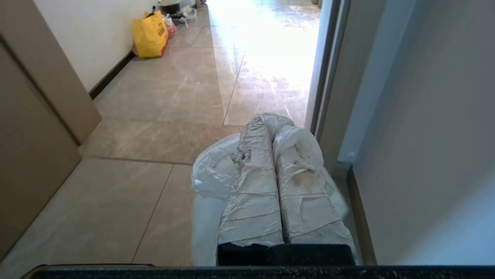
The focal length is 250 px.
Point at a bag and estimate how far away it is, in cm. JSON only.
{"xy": [150, 33], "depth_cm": 160.6}
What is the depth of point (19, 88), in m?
0.796
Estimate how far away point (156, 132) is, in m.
1.180
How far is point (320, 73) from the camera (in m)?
0.775
